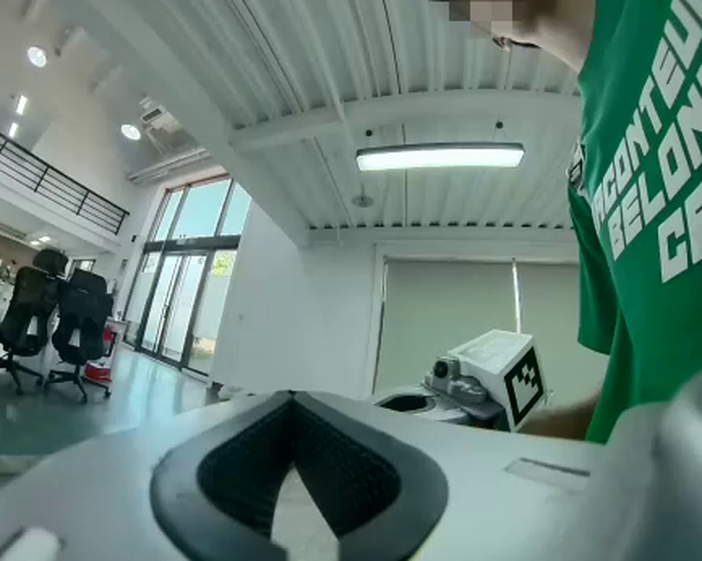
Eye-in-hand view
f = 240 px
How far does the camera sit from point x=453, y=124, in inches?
about 64.3 in
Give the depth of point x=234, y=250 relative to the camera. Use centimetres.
about 417.3 cm
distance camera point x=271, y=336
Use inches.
about 125.9 in
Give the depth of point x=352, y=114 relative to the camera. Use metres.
about 1.486 m
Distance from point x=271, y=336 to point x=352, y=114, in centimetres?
about 279.7 cm
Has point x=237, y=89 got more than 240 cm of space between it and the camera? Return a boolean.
false
